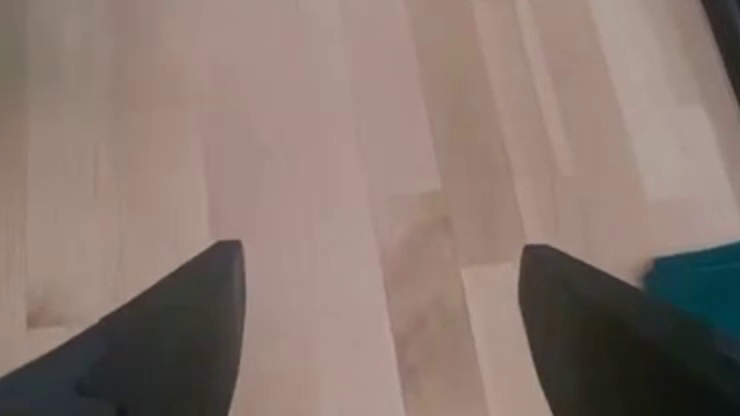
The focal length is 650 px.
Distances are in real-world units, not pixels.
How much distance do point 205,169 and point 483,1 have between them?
0.23 m

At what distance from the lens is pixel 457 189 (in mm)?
403

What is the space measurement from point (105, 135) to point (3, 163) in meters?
0.05

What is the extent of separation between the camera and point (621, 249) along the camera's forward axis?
1.389ft

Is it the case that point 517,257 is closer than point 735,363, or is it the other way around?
point 735,363

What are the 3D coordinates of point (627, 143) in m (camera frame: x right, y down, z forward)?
(0.171, -0.044, 0.450)

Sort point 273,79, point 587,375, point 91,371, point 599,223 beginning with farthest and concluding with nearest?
point 599,223 → point 273,79 → point 587,375 → point 91,371

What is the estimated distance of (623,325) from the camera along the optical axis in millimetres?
79

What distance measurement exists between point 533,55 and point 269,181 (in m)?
0.21

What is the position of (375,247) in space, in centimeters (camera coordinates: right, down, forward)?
(0.2, 2.2, 37.7)

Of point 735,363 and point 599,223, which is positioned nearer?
point 735,363

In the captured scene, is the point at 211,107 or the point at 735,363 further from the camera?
the point at 211,107

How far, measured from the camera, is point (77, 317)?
12.55 inches

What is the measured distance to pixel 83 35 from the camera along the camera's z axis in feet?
1.19

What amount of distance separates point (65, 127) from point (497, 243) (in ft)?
0.84

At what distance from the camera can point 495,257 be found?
0.40m

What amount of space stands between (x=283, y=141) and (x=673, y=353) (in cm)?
32.4

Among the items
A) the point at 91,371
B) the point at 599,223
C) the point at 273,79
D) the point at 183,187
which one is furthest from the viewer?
the point at 599,223

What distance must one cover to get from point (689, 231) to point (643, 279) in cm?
5.2

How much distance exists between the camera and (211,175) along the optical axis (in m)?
0.36

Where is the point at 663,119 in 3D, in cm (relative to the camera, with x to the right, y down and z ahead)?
(20.1, -6.2, 46.4)

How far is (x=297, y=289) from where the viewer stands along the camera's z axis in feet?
1.17

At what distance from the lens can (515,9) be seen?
18.08 inches
